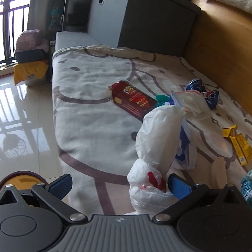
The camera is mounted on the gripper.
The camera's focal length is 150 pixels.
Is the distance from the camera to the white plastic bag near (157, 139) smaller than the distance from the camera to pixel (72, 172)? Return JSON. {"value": true}
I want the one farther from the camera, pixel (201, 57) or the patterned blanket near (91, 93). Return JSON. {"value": "pixel (201, 57)"}
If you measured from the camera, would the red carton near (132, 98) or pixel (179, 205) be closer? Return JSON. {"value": "pixel (179, 205)"}
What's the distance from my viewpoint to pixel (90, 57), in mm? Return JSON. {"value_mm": 424}
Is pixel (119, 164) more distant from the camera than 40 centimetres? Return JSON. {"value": false}
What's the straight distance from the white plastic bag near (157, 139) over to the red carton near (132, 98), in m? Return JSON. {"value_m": 0.146}
